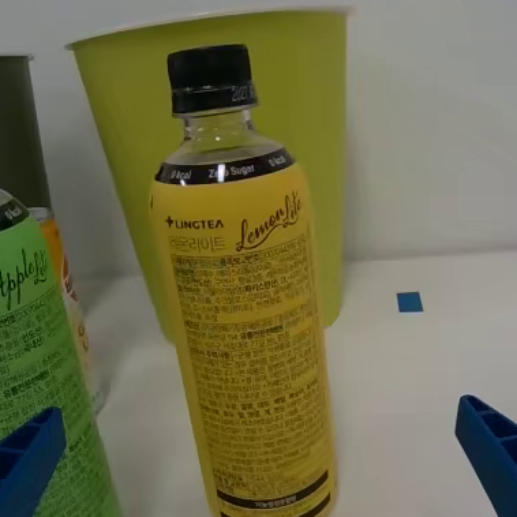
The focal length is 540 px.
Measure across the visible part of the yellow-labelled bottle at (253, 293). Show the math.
Physical span ≈ 5.7 cm
Endpoints: (169, 303), (315, 286)
Span in pixels = √((315 - 169)² + (303 - 286)²) = 147 px
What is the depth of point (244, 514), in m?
0.232
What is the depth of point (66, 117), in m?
0.532
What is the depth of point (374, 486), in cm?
26.3
